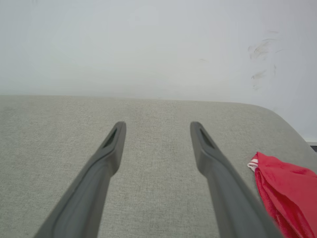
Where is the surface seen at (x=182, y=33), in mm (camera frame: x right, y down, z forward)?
(78, -278, 522)

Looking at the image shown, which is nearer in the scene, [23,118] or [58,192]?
[58,192]

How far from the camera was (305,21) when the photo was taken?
483mm

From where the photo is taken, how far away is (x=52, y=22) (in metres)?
0.52

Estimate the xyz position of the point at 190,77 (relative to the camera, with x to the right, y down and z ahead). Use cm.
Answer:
(12.0, -15.7, 59.9)

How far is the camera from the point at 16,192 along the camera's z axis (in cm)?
21.6

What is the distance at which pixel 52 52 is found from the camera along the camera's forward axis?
57.2cm

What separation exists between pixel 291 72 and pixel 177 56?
41.6 centimetres

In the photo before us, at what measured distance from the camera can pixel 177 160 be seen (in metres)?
0.27

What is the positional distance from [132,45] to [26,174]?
47.4cm

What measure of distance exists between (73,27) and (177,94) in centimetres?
43.3

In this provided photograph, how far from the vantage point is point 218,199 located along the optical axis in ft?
0.22

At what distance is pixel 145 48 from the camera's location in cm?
55.1

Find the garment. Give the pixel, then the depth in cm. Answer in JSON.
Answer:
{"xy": [308, 199], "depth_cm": 19.7}

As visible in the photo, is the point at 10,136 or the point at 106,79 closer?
the point at 10,136

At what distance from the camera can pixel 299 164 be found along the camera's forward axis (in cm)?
28.1

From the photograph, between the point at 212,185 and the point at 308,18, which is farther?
the point at 308,18

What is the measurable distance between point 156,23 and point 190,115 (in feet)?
1.09
